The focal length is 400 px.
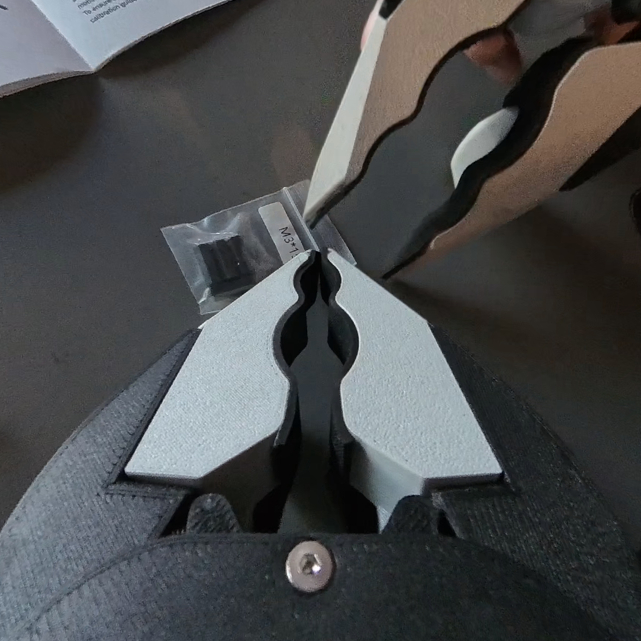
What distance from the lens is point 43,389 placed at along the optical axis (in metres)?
0.130

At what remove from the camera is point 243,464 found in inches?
2.74

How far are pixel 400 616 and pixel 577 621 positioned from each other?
2.0 cm

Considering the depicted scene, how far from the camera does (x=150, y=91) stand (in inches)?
6.16

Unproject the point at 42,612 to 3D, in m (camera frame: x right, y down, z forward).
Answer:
(-0.033, 0.034, 0.050)

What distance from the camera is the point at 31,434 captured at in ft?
0.415

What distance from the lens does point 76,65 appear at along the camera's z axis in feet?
0.492

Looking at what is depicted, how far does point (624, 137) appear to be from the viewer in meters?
0.116

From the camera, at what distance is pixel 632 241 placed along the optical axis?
18.3cm

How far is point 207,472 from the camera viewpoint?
6.7 cm

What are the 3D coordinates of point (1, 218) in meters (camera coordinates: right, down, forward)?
(-0.112, -0.036, 0.137)

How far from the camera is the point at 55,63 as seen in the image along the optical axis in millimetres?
146

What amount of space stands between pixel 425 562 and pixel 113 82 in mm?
190

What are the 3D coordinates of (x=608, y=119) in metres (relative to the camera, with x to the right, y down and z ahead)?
(0.085, -0.060, 0.113)
